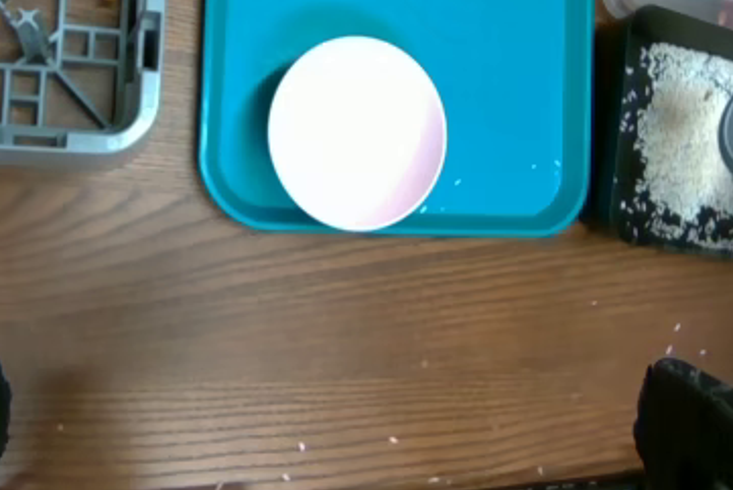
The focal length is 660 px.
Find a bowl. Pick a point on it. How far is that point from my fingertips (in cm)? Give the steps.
Where the fingertips would meet: at (318, 383), depth ~ 9.5 cm
Bowl: at (356, 114), depth ~ 43.7 cm
Ahead = object depth - fingertip depth = 43.7 - 9.5 = 34.2 cm
Right of the fingertips ~ 2.2 cm
Down from the fingertips ~ -5.7 cm
Distance = sqrt(ahead**2 + right**2 + down**2) = sqrt(34.2**2 + 2.2**2 + (-5.7)**2) = 34.7 cm
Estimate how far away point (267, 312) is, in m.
0.437
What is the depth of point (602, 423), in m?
0.527
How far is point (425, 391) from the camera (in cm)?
47.4
